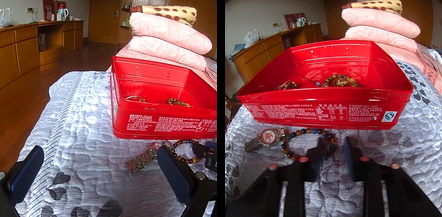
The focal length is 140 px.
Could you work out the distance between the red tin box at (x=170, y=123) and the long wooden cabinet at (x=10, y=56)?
156.0 cm.

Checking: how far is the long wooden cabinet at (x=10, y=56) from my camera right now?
111.4 cm.

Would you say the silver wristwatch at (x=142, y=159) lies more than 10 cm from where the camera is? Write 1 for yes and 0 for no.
1

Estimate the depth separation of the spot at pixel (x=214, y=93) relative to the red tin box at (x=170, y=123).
6.5 cm.

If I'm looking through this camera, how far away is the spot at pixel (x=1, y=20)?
87.7 cm.

